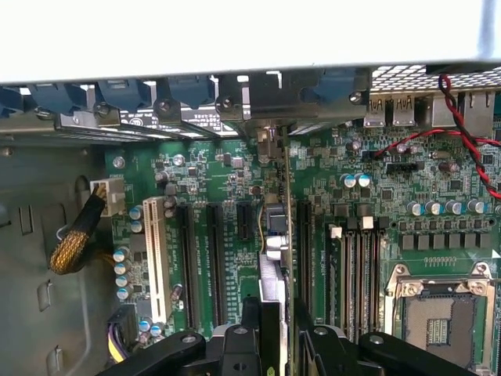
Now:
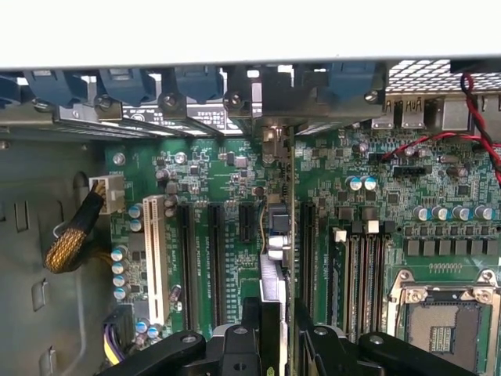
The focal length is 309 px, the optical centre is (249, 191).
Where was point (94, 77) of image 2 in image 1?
[92, 86]
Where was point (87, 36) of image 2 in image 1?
[85, 52]
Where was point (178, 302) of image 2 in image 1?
[180, 301]
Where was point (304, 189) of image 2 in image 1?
[300, 188]
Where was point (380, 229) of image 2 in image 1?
[375, 225]
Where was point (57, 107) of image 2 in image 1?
[58, 115]
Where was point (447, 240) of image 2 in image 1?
[441, 234]
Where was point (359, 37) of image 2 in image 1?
[332, 46]
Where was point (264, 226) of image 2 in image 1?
[262, 225]
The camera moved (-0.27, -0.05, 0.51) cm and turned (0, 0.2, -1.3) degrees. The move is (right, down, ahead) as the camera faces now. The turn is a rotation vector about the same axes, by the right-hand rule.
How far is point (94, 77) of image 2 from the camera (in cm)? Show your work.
In image 1: (92, 86)
Lens distortion: small
Corrected for the turn = (92, 86) rotated by (0, -0.2, 1.3) degrees = (93, 82)
Disparity in y = 82 − 77 = 5 px, too small to triangulate
Estimated depth ≈ 9.2 cm
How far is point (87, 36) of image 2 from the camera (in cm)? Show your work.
In image 1: (85, 52)
Lens distortion: small
Corrected for the turn = (85, 52) rotated by (0, -0.2, 1.3) degrees = (87, 48)
Disparity in y = 48 − 36 = 12 px
Pixels from centre = 48 − 191 = -143 px
Depth = (focal length × move down − pixels from centre × move ahead) / disparity = (309 × (-0.05) − (-143) × 0.51) / 12 = (-15.45 − (-72.93)) / 12 = 57.48 / 12 = 4.8 cm
